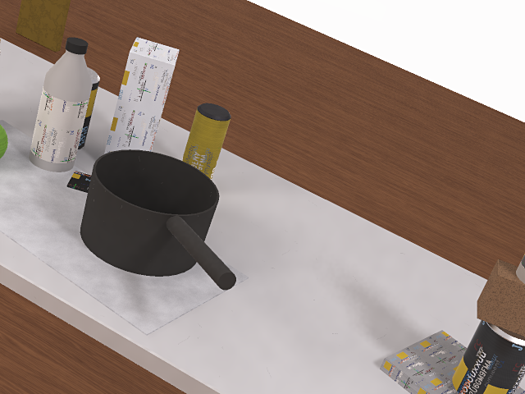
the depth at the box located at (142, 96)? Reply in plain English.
Roughly 1.35 metres from the viewpoint.

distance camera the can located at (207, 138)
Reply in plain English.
Approximately 1.37 metres.

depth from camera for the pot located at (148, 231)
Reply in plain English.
Depth: 1.14 metres.

